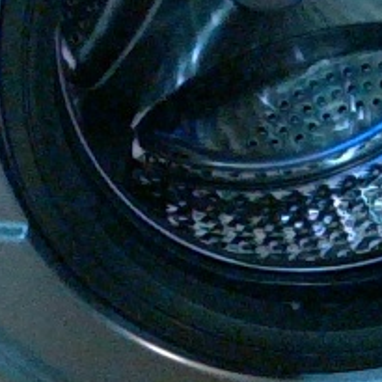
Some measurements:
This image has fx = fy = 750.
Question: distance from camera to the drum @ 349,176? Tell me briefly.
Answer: Maybe 31.5in.

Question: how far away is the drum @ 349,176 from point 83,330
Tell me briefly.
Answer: Roughly 17.4in in a straight line.

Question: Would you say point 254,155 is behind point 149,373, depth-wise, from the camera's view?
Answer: yes

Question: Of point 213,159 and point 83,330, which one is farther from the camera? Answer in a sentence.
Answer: The farther one is point 213,159.

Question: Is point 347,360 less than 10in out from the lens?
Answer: no

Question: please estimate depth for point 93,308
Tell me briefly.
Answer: Maybe 16.9in.

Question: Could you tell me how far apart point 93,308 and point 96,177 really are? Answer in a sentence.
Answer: It's about 3.1in.

